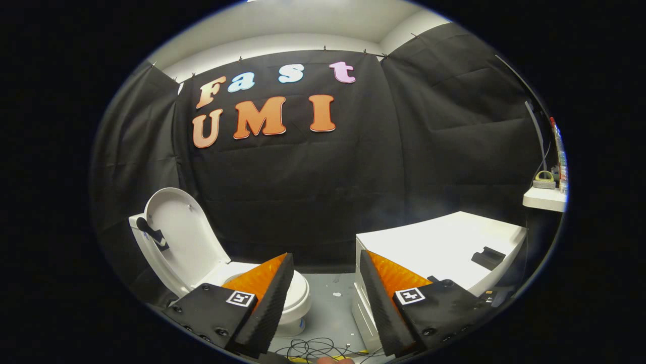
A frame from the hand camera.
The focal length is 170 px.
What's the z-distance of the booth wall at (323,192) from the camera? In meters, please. ~1.095 meters
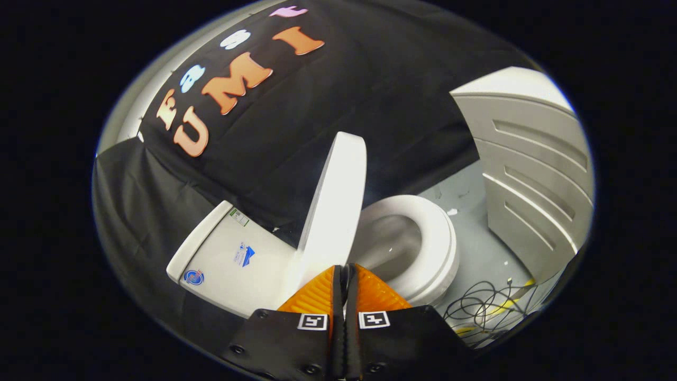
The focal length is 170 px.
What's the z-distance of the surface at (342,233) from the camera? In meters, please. ~0.143 meters
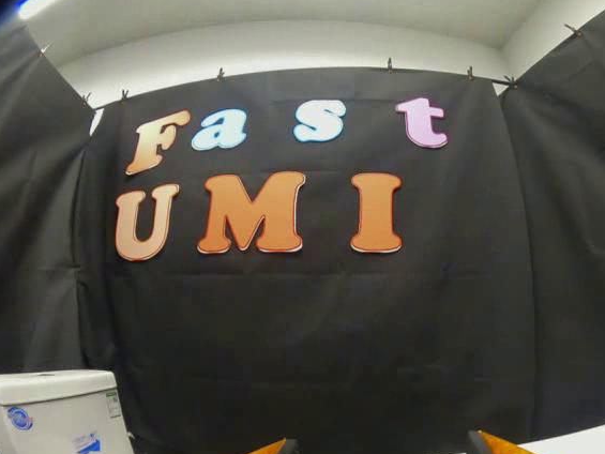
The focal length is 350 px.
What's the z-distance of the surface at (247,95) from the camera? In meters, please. ~1.569 meters
